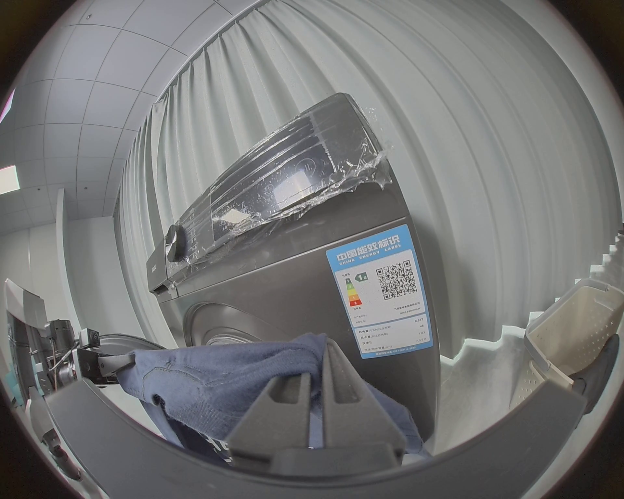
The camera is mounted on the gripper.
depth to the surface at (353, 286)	13 centimetres
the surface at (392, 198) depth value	11 centimetres
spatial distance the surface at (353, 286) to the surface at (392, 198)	7 centimetres
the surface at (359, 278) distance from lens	13 centimetres
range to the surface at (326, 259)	14 centimetres
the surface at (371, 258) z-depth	13 centimetres
